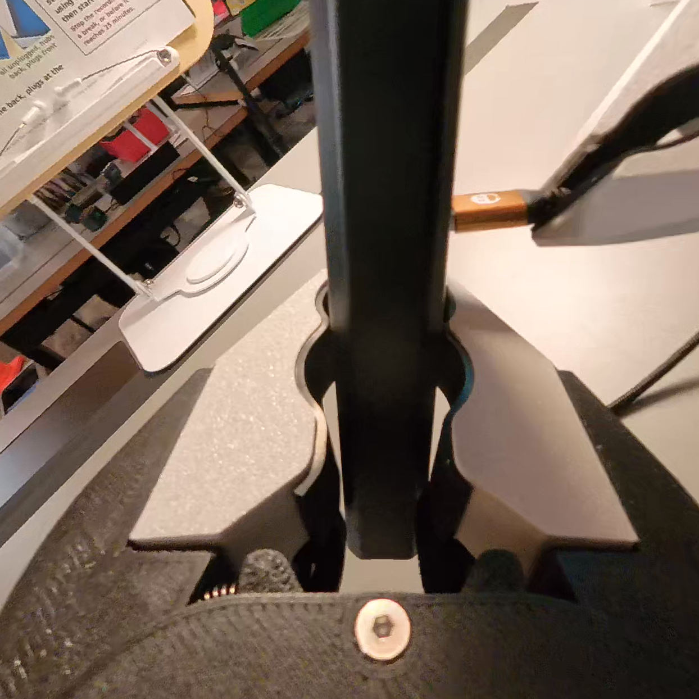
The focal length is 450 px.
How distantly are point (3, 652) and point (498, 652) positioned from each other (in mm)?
56

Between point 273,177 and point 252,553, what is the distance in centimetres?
53.7

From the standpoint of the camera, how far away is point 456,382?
10.0 cm

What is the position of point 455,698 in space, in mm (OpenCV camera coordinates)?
(11, 35, 47)

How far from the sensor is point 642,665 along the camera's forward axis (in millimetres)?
47

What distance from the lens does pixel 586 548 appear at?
0.062 meters

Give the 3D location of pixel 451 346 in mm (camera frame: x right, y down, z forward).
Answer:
(24, -1, 100)

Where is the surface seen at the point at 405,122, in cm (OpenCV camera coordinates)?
(0.9, -3.6, 6.9)

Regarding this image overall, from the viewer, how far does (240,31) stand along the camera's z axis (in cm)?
174.2

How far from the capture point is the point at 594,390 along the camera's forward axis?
19.7cm

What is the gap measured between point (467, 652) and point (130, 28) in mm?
498

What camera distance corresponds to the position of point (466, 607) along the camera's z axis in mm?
53

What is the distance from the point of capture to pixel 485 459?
2.93 inches

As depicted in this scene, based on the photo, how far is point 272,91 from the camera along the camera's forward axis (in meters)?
1.650

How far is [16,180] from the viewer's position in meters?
0.380
